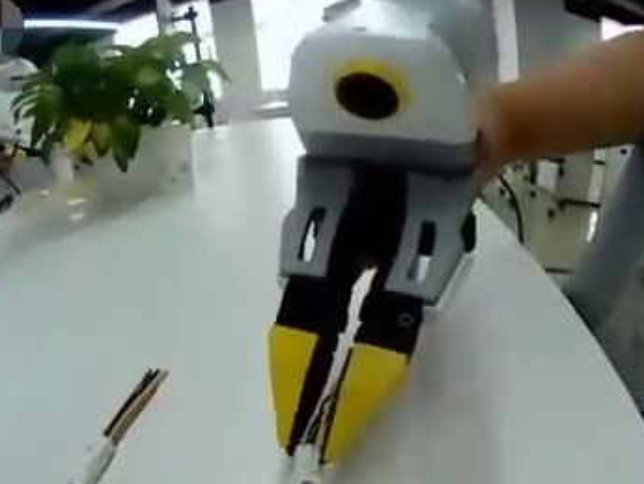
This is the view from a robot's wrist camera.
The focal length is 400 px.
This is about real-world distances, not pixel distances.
Measure how far point (478,451) and point (77,436) are from each other. 0.215 m.
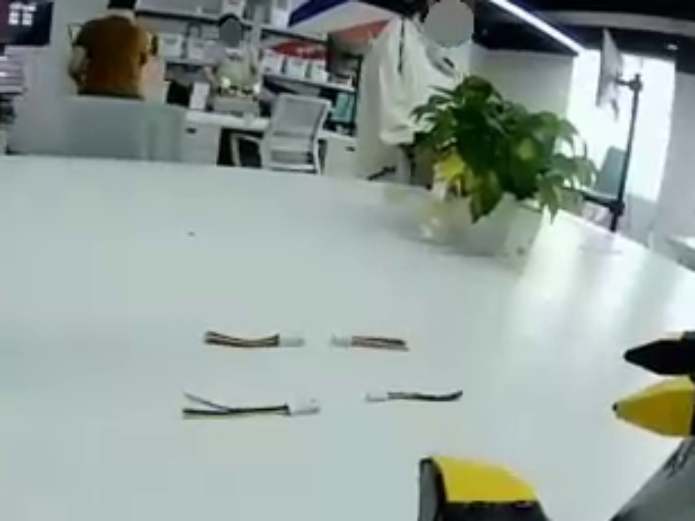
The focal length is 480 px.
Measure how far point (170,314) and point (247,107) are from each other. 4.074 m.
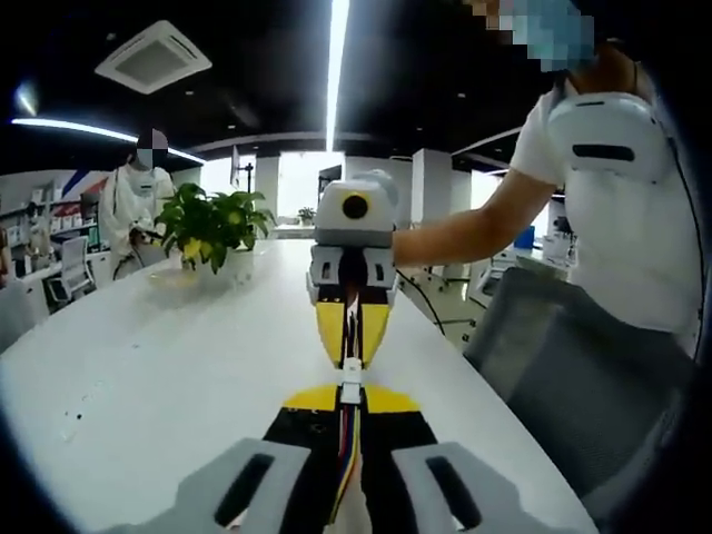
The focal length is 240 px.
Measure how far point (181,226) and point (471,169) are from each other. 6.282 m.
